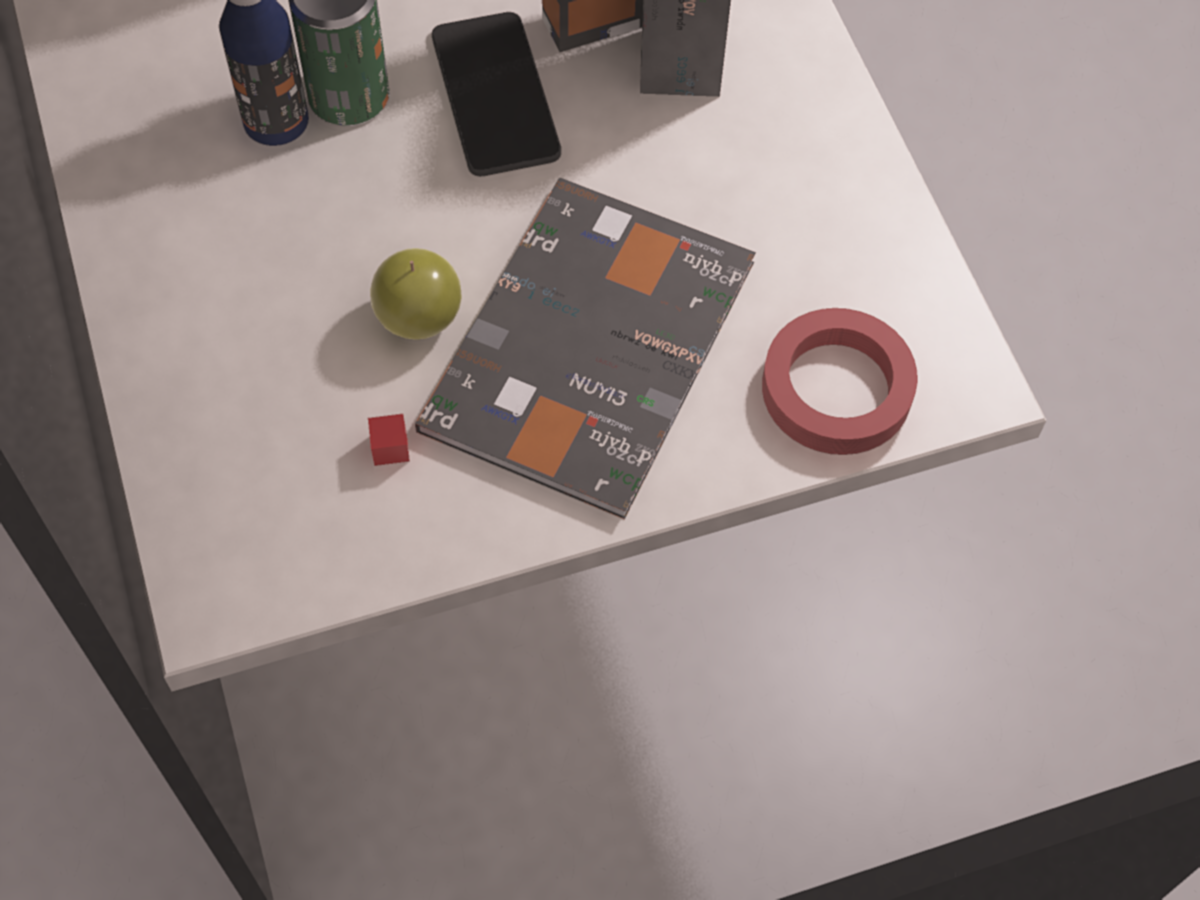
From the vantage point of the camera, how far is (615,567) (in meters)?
1.912

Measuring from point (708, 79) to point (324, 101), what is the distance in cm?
30.6

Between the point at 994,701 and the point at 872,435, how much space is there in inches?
26.67

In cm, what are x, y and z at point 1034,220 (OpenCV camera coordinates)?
(52.5, -27.7, 214.0)

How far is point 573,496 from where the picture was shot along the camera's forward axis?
126.3 cm

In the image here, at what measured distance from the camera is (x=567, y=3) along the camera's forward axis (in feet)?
4.628

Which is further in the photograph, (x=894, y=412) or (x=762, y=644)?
(x=762, y=644)

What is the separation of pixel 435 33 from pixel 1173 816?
837mm

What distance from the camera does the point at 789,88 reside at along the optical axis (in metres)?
1.445

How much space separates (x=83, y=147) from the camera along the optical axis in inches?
55.31

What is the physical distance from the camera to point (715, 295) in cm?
133.1

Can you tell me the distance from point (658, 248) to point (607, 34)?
223mm

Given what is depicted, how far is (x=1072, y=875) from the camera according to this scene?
1.134m

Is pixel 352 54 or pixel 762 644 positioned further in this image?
pixel 762 644

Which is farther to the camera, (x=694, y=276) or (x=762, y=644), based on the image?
(x=762, y=644)

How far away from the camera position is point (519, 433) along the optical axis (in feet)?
4.173

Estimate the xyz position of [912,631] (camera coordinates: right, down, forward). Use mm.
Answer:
(332, 193, 1882)
